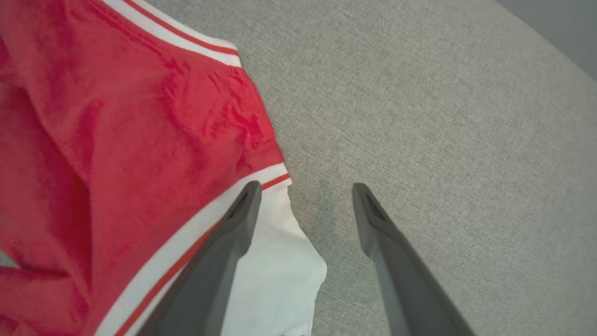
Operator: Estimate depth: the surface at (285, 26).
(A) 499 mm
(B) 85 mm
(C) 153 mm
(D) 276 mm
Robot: C
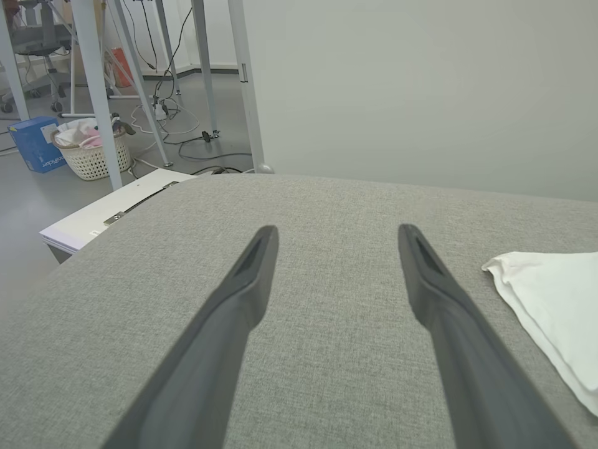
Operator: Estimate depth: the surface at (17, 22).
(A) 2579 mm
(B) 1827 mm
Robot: B
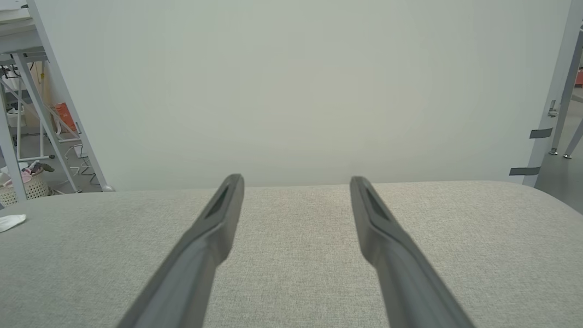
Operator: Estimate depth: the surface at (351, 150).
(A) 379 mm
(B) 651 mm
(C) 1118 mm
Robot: B
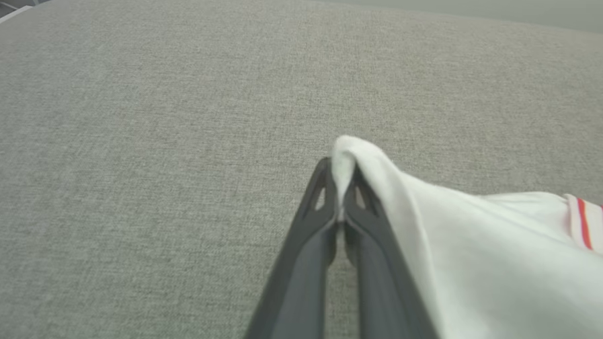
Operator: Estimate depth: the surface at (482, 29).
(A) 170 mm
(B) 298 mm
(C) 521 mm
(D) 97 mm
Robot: B
